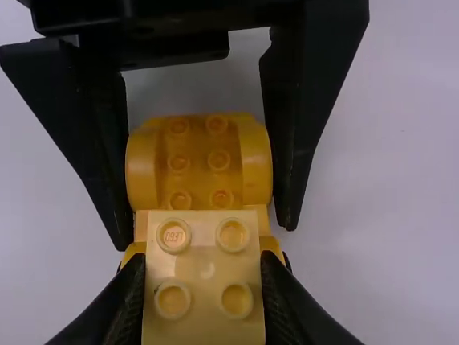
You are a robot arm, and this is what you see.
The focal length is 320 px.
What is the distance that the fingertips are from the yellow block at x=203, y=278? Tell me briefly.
Straight-line range from the fingertips to the yellow block at x=203, y=278: 1.0 cm.
